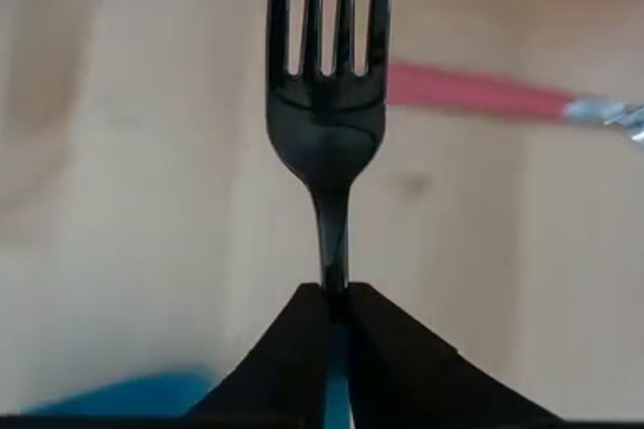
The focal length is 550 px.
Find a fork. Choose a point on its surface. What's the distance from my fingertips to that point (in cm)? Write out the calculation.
Where the fingertips would meet: at (331, 306), depth ≈ 11.0 cm
Fork: at (325, 88), depth ≈ 11.4 cm
Ahead = object depth - fingertip depth = 11.4 - 11.0 = 0.4 cm
Right of the fingertips ≈ -0.1 cm
Down from the fingertips ≈ -4.5 cm
Distance = √(ahead² + right² + down²) = √(0.4² + (-0.1)² + (-4.5)²) = 4.5 cm
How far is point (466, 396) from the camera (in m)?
0.06
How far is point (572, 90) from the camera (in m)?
0.26
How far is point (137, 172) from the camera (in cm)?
28.6
